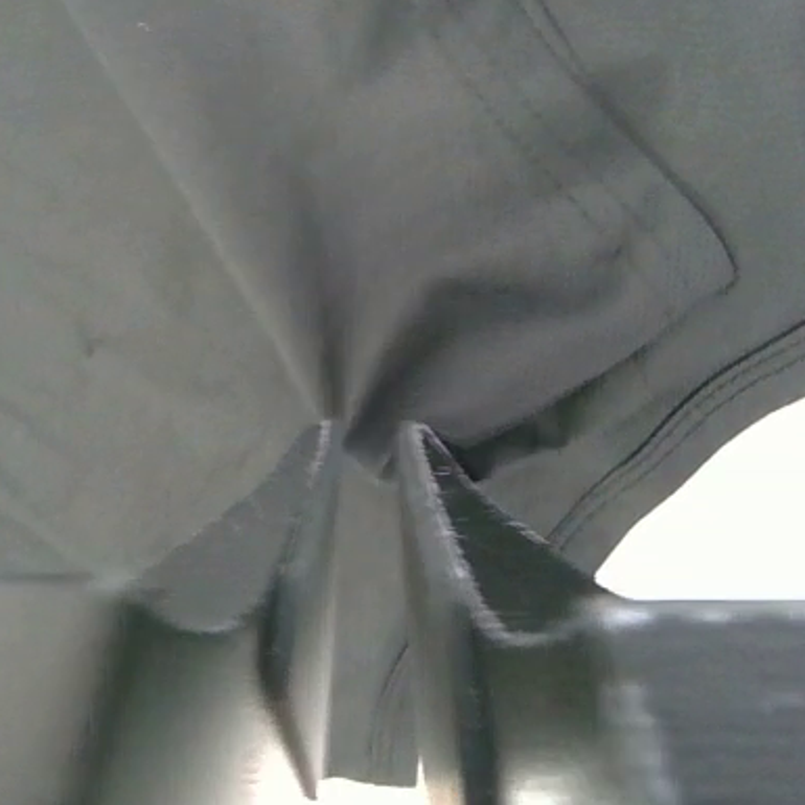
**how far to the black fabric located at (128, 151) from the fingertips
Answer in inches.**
roughly 3.7 inches

